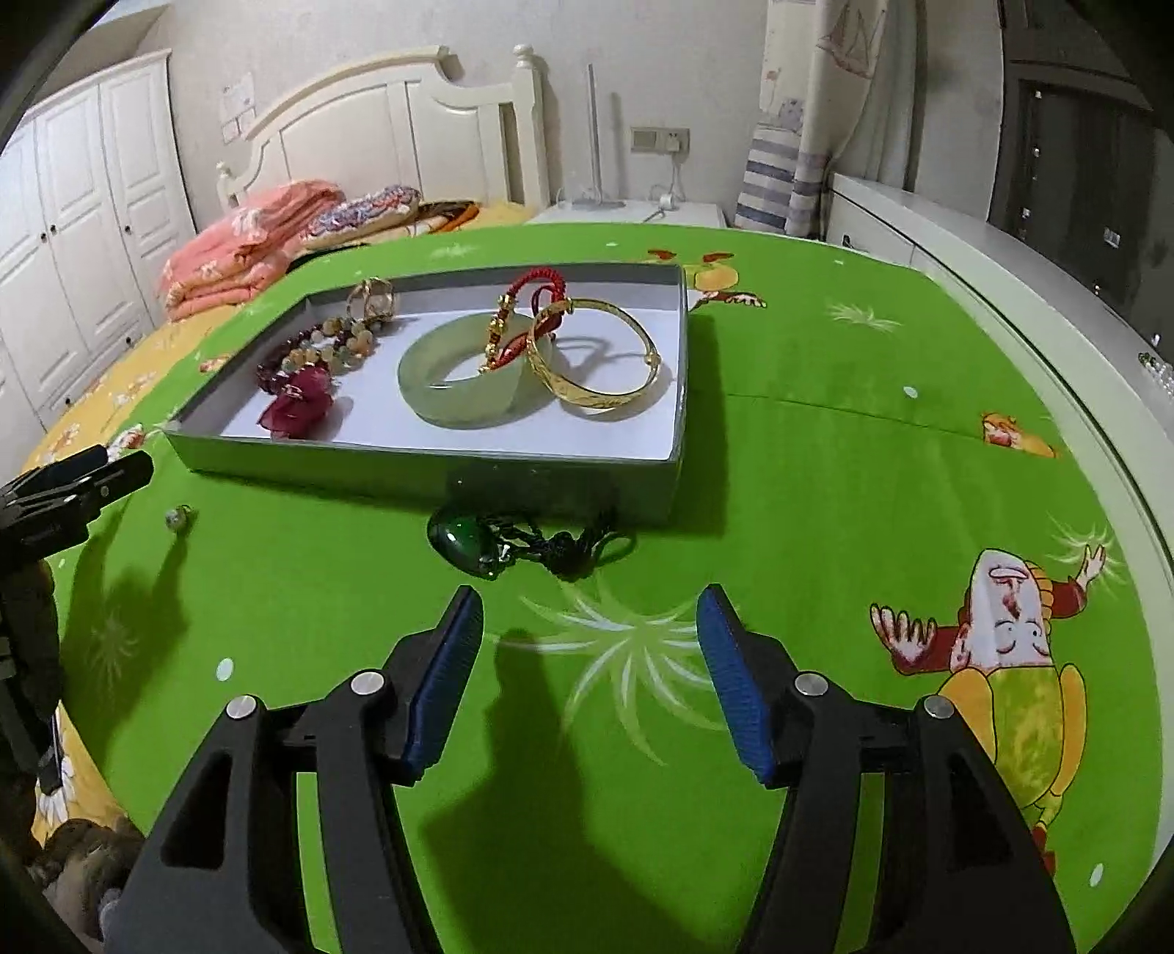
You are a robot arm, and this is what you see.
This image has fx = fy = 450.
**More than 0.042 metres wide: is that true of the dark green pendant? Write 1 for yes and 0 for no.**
0

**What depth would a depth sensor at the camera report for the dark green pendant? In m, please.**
around 0.154 metres

